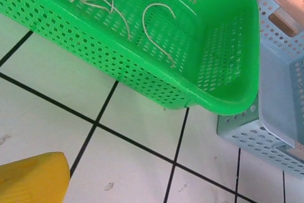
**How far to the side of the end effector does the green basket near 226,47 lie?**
Right 5 cm

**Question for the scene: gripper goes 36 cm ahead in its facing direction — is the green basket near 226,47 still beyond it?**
Nope

